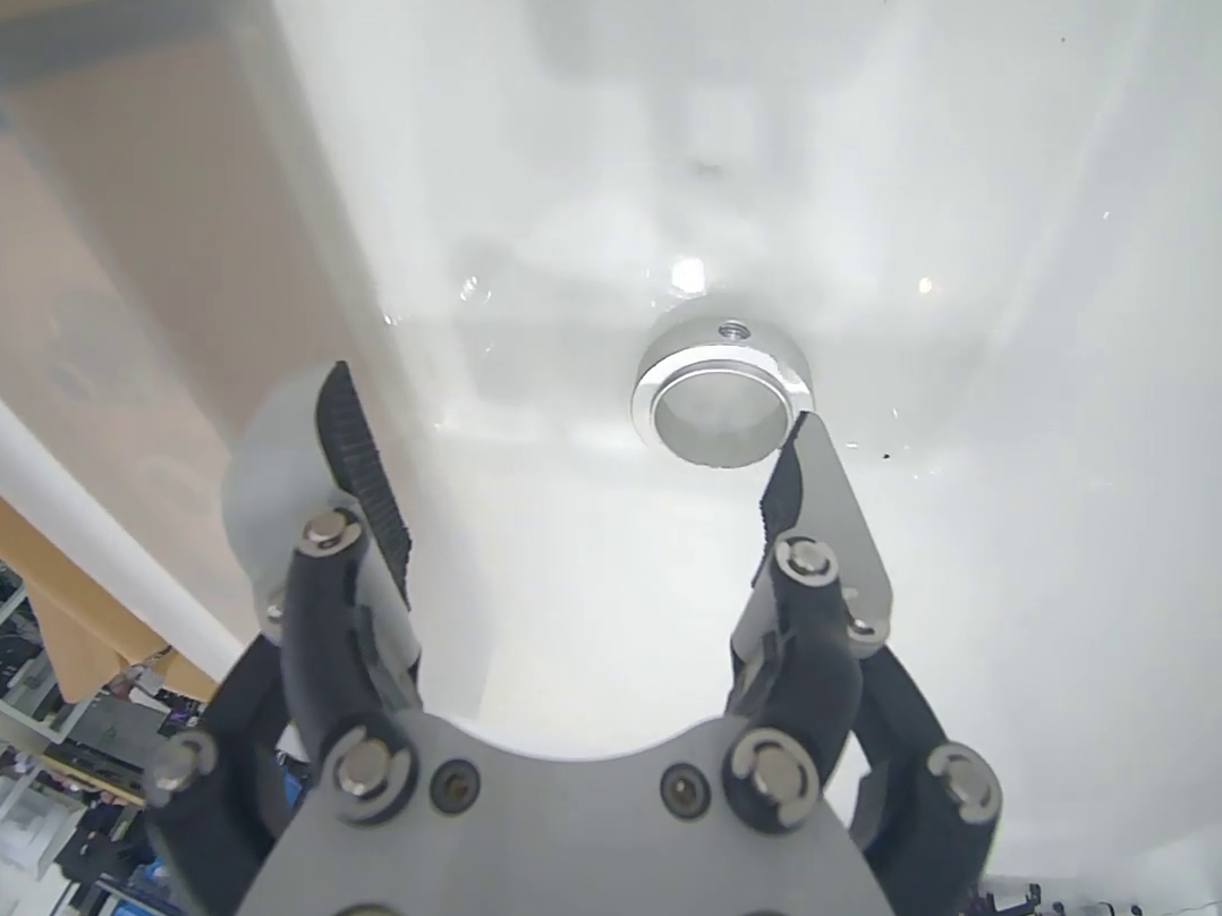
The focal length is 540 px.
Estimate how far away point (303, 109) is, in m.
0.130
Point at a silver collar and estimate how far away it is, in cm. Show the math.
Position in the image: (723, 390)
Opposite edges: (683, 461), (761, 316)
Size in the image = √((761 - 683)² + (461 - 316)²) = 165 px
Real size ≈ 4.7 cm
Depth = focal length · real size / size in the image = 540 · 4.7 / 165 = 15.4 cm
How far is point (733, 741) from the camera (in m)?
0.061
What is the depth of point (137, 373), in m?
0.102
